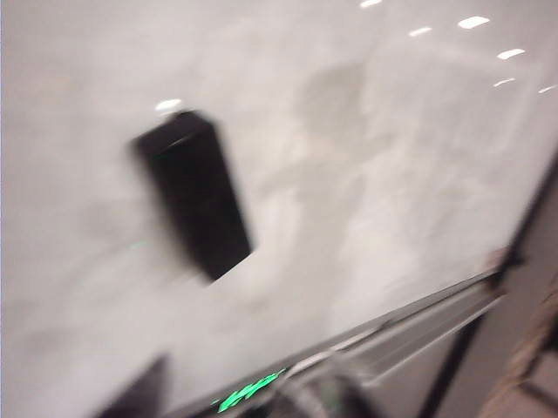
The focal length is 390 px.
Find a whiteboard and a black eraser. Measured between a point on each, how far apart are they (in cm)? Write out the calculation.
Whiteboard: pixel (375, 174), depth: about 44.3 cm
Black eraser: pixel (193, 193), depth: about 25.4 cm
Offset in the image plane: about 16.2 cm
Depth offset = 44.3 - 25.4 = 18.9 cm
Straight-line distance = sqrt(offset in the image plane^2 + depth offset^2) = sqrt(16.2^2 + 18.9^2) = 24.9 cm
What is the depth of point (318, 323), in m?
0.522
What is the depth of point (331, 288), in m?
0.500
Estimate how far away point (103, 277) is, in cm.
27.7
